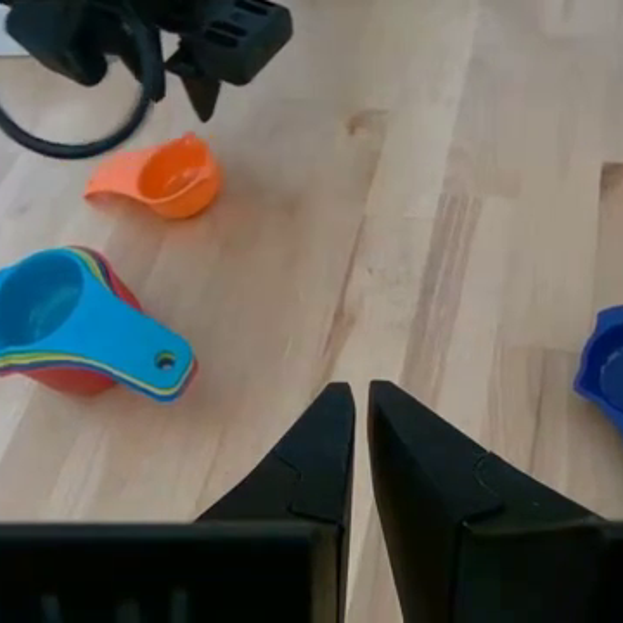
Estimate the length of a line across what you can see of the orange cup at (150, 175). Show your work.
Physical size ≈ 5.3 cm
Opposite edges: (143, 149), (162, 217)
Size in pixels = √((162 - 143)² + (217 - 149)²) = 71 px
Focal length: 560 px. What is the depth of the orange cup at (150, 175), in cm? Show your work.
Depth = focal length × physical size / size in pixels = 560 × 5.3 / 71 = 41.8 cm
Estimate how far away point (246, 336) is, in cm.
34.8
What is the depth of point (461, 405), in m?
0.29
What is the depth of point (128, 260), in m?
0.40
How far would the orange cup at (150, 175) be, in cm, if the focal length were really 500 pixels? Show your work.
Depth = focal length × physical size / size in pixels = 500 × 5.3 / 71 = 37.3 cm
